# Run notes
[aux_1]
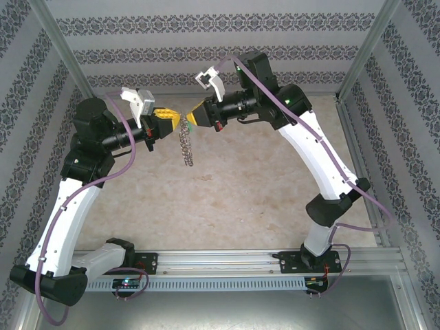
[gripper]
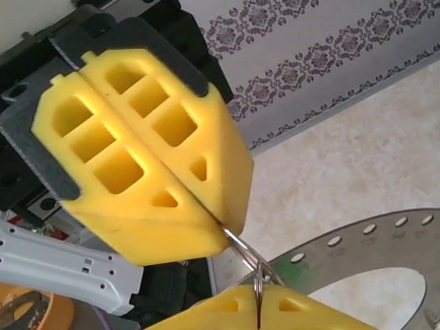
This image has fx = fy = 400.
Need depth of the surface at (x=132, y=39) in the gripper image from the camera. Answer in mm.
122 millimetres
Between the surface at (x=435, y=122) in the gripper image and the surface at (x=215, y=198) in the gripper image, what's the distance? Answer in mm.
594 millimetres
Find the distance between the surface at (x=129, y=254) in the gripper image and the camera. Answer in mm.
116 millimetres
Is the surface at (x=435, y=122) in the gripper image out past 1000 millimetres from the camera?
No
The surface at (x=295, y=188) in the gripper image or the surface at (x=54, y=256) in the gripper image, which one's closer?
The surface at (x=54, y=256) in the gripper image
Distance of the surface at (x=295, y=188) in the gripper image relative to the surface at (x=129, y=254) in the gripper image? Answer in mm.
557 millimetres
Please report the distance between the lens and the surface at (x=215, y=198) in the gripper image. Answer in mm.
98 millimetres
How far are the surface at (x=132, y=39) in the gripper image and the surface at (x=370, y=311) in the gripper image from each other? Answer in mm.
474 millimetres
